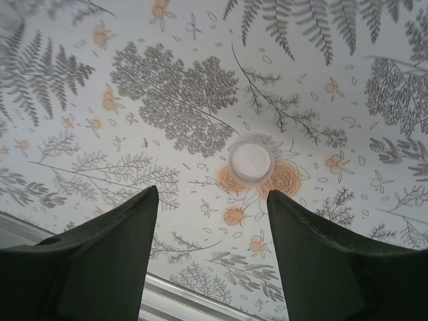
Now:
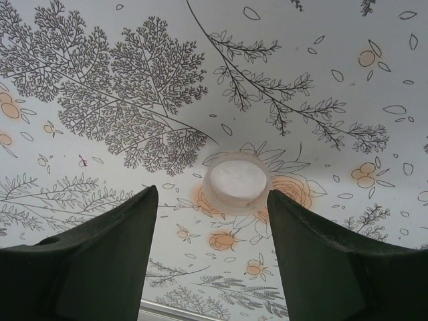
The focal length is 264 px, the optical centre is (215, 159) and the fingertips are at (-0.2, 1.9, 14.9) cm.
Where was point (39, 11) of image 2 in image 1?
[148, 48]
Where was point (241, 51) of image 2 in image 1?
[260, 79]
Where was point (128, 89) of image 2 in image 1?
[189, 95]
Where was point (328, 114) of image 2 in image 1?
[309, 120]
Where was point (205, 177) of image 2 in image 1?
[228, 160]
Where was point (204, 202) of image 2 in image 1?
[224, 180]
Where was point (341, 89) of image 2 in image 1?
[316, 104]
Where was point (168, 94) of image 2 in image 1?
[213, 100]
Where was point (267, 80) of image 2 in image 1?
[274, 96]
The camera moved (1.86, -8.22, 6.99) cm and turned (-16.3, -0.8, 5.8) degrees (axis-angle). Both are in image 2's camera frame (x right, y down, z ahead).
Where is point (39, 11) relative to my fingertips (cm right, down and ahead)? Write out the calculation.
In image 1: (148, 48)
Lens distortion: small
Corrected for the turn = (148, 48) rotated by (16.3, 0.8, -5.8) degrees = (123, -45)
Parallax in x = 123 - 39 = 84 px
Pixels from centre = 123 - 215 = -92 px
Depth = (focal length × move right - pixels from centre × move ahead) / parallax = (264 × 1.86 - (-92) × 6.99) / 84 = (491.04 - (-643.08)) / 84 = 1134.12 / 84 = 13.5 cm
Right of the camera ≈ -9.1 cm
Down from the camera ≈ -7.7 cm
Offset = (right, down, depth) - fingertips = (-9.1, -7.7, 13.5) - (-0.2, 1.9, 14.9) = (-8.9, -9.6, -1.4) cm
Between the fingers? no
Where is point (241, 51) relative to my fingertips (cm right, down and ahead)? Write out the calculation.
In image 1: (260, 79)
Lens distortion: small
Corrected for the turn = (260, 79) rotated by (16.3, 0.8, -5.8) degrees = (257, -19)
Parallax in y = -19 - 51 = -70 px
Pixels from centre = -19 - 159 = -178 px
Depth = (focal length × move down - pixels from centre × move ahead) / parallax = (264 × (-8.22) - (-178) × 6.99) / (-70) = (-2170.08 - (-1244.22)) / (-70) = -925.86 / (-70) = 13.2 cm
Right of the camera = (x - centre x) × depth / focal length = (241 - 215) × 13.2 / 264 = 1.3 cm
Down from the camera = (y - centre y) × depth / focal length = (51 - 159) × 13.2 / 264 = -5.4 cm
Offset = (right, down, depth) - fingertips = (1.3, -5.4, 13.2) - (-0.2, 1.9, 14.9) = (1.5, -7.3, -1.7) cm
Between the fingers? no
